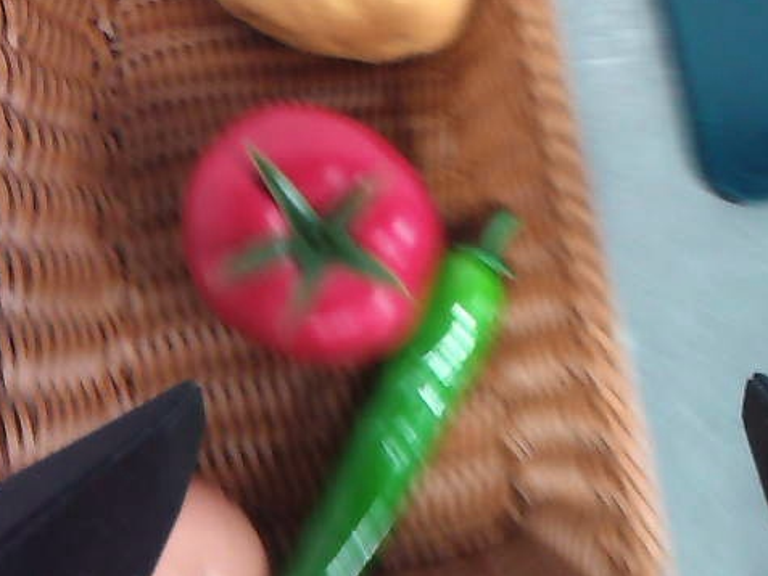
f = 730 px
Operator: Distance and direction, both horizontal and vertical, from the gripper's aim to the green chili pepper at (409, 423)? Measure in inches.
Robot: Move 0.9 in to the left and 3.1 in down.
Operator: Distance and direction, both horizontal and vertical, from the gripper's aim to the small pale brown egg at (210, 562)? Measure in inches.
Robot: Move 3.2 in to the left and 4.0 in down.
Operator: Distance and direction, both horizontal and vertical, from the gripper's aim to the basket at (63, 144)? Measure in inches.
Robot: Move 5.6 in to the left and 0.3 in up.
Operator: What is the distance that the fingertips are from the tomato at (313, 234)? Measure in inches.
Robot: roughly 4.2 in
Operator: Along the line the hand is pointing, how far ahead of the fingertips does the green chili pepper at (409, 423) lie? Measure in inches.
Robot: About 4.0 in.
Operator: What forward advance puts the fingertips level with the small pale brown egg at (210, 562)? Measure in inches.
Robot: I'd say 2.6 in.
